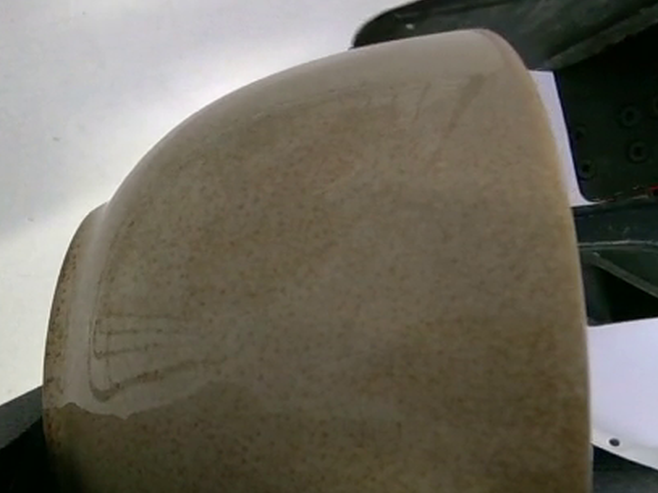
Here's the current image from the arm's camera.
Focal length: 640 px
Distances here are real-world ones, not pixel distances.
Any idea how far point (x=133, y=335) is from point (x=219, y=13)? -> Roughly 33.4 cm.
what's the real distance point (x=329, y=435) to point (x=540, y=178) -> My estimate is 3.4 cm.
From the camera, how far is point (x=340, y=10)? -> Maybe 48.3 cm.
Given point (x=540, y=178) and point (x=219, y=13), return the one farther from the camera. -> The more distant is point (x=219, y=13).
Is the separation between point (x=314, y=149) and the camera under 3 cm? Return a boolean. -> False
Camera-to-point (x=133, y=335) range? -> I'd estimate 7.5 cm.
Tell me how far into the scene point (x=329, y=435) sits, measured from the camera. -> I'd estimate 6.4 cm.
